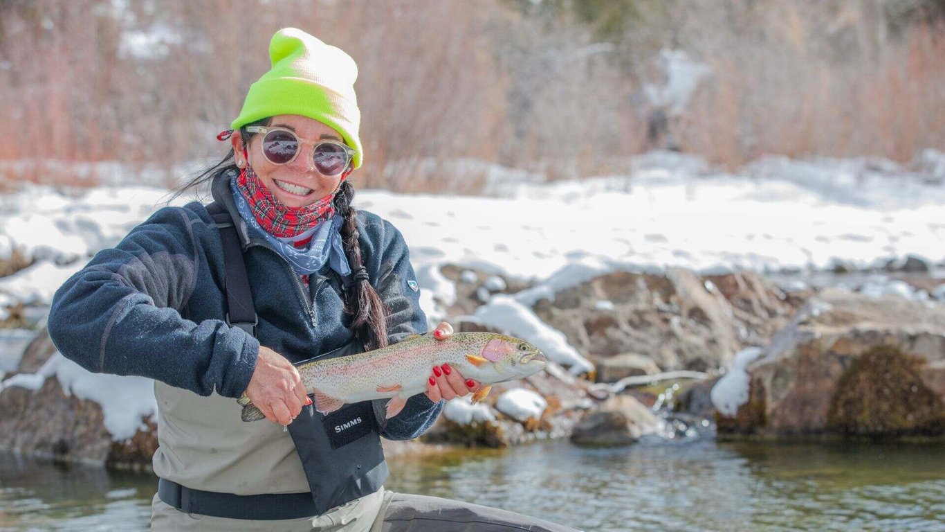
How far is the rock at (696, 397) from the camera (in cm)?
740.6
